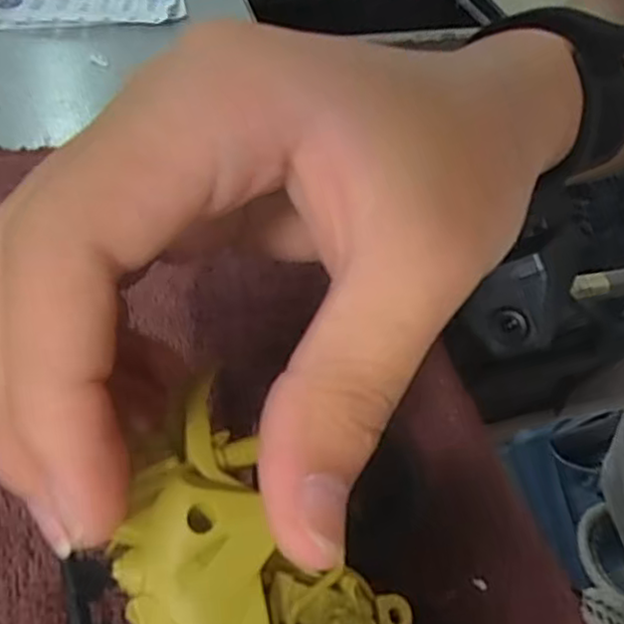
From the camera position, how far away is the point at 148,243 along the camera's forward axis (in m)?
0.100

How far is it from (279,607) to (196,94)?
0.080m

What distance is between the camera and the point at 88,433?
0.313 ft

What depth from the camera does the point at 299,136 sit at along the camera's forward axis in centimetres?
10.7

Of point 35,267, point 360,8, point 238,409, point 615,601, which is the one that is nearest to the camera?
point 35,267

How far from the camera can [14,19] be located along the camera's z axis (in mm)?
341

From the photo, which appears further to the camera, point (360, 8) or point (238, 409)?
point (360, 8)

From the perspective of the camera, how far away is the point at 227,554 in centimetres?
10.7

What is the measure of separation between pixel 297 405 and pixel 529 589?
8.1cm

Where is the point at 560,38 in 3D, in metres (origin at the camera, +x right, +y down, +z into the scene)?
(0.067, -0.074, 0.184)

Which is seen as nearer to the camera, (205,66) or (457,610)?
(205,66)

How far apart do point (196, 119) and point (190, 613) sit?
2.89 inches

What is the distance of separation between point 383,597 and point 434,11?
1.264 metres

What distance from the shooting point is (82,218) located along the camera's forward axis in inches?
3.69

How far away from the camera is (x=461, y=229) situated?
0.114 meters

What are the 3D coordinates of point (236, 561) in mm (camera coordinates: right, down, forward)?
(-12, 39, 107)

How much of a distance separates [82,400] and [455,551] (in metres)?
0.097

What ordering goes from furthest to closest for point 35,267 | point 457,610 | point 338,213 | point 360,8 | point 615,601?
point 360,8
point 615,601
point 457,610
point 338,213
point 35,267

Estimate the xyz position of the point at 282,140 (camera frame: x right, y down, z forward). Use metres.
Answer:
(-0.005, -0.027, 0.106)

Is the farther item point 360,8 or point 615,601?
point 360,8

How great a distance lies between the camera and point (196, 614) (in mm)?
104

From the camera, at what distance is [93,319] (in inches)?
3.77

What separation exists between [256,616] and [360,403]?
36mm
